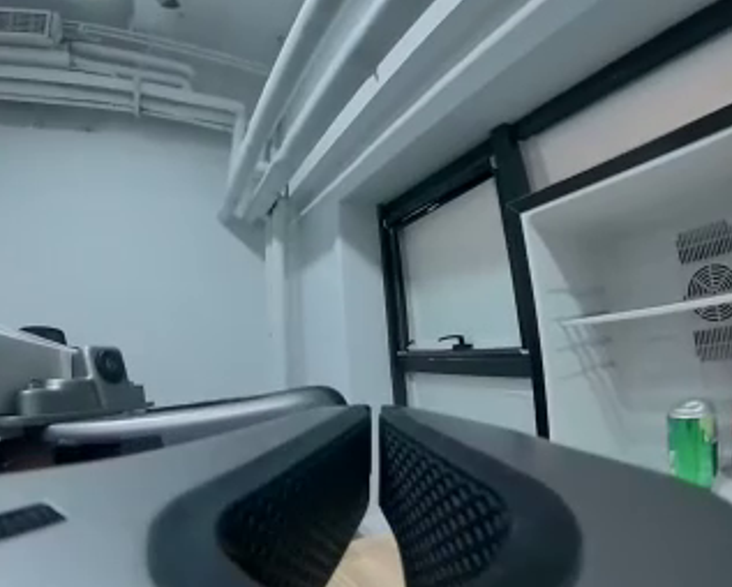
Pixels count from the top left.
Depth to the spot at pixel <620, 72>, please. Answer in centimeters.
79.6 cm.
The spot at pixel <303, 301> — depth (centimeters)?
231.8 cm.
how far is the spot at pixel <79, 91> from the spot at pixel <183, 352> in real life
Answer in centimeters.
194.1 cm.
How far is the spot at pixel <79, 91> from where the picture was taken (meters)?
1.762 m.
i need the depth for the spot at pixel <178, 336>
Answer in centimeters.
217.0 cm.
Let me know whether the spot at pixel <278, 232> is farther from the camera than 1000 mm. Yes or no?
Yes.
